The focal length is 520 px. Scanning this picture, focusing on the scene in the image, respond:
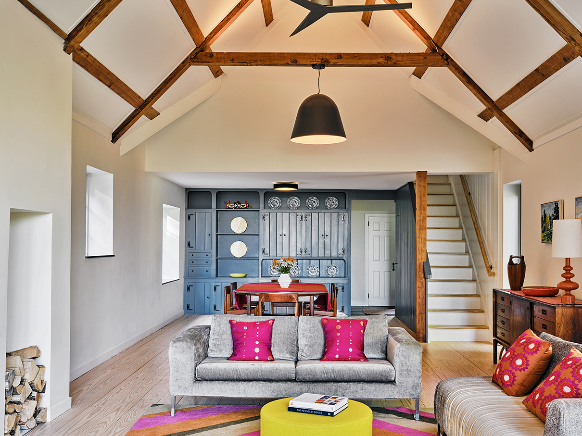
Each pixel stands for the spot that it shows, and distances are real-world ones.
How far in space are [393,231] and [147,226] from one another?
562 cm

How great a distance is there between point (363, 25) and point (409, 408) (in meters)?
5.18

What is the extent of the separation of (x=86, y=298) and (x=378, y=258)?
23.1ft

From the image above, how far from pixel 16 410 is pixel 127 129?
3564 millimetres

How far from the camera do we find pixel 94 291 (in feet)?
18.9

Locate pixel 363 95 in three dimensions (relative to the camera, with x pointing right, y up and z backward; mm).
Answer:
(1032, 1737, -7433)

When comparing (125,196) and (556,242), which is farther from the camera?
(125,196)

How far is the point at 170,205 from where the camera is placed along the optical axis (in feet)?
29.2

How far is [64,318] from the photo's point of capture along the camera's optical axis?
4.23 metres

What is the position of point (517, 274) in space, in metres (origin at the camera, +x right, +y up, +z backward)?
(2.53, -0.63, -5.76)

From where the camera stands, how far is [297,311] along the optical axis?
5984mm

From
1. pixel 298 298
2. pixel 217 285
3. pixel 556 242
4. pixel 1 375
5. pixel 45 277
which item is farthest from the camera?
pixel 217 285

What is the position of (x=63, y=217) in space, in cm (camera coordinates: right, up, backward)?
(-181, 1, -414)

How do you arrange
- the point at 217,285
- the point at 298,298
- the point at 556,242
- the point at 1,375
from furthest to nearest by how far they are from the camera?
1. the point at 217,285
2. the point at 298,298
3. the point at 556,242
4. the point at 1,375

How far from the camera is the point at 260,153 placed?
7.47m

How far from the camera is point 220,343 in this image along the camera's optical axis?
175 inches

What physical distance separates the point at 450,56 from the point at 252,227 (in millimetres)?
5308

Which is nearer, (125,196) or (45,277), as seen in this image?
(45,277)

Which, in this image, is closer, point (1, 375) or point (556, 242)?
point (1, 375)

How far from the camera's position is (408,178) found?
8.09 meters

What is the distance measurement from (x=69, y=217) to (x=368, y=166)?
173 inches

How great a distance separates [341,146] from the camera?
7.47m

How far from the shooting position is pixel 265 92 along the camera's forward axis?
24.5 ft
